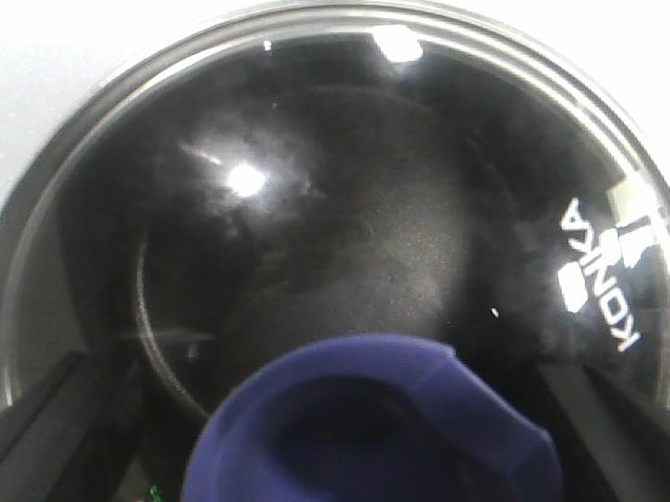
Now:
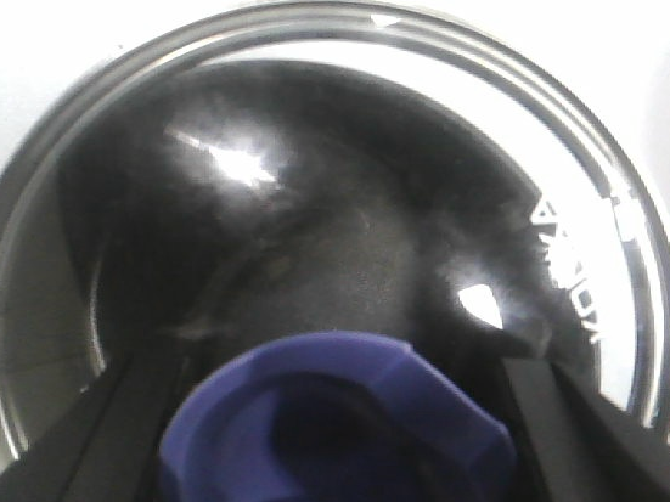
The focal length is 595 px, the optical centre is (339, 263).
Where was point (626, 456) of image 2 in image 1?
on the gripper
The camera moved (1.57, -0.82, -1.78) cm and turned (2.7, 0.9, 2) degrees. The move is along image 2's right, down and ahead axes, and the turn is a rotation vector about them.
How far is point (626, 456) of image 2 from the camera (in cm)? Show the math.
Match in image 1: it moves with the camera, so can't triangulate
Depth by eye ~ 7.9 cm
